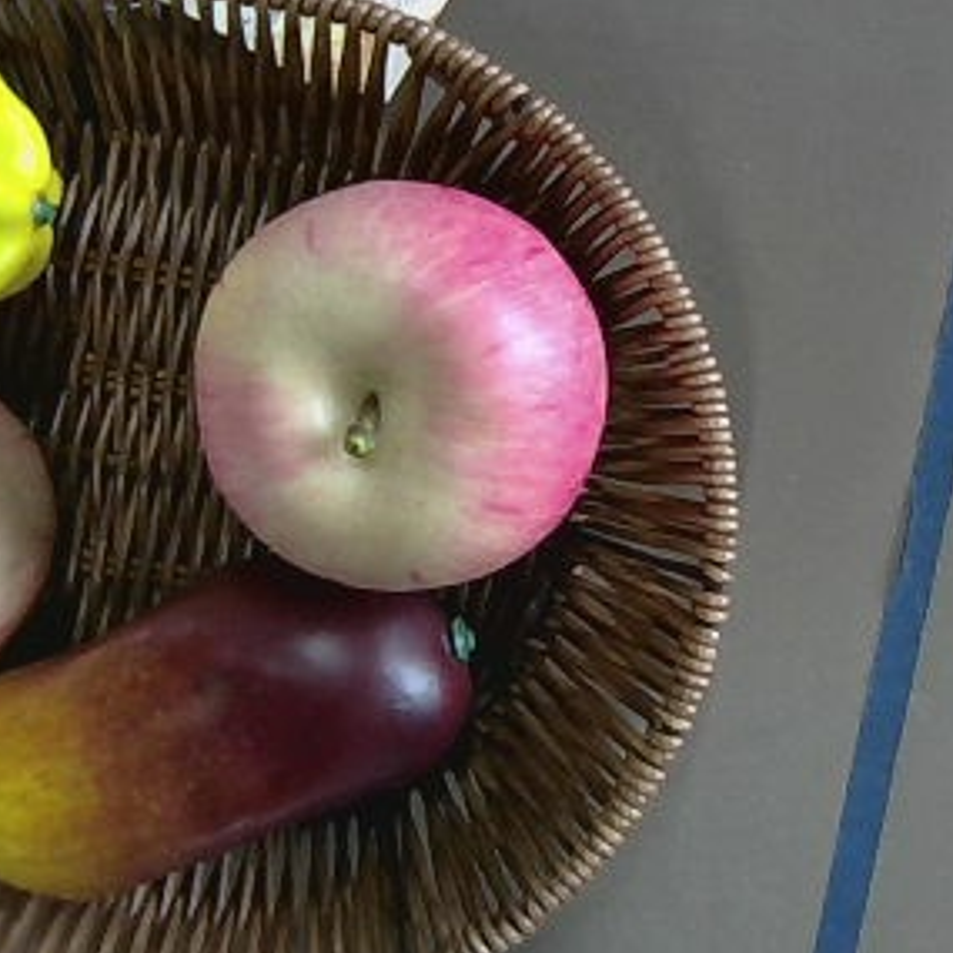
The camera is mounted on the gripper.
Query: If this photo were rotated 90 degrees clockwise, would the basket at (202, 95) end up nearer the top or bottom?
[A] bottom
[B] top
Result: [B]
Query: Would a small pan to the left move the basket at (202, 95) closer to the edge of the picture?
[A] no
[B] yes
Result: [A]
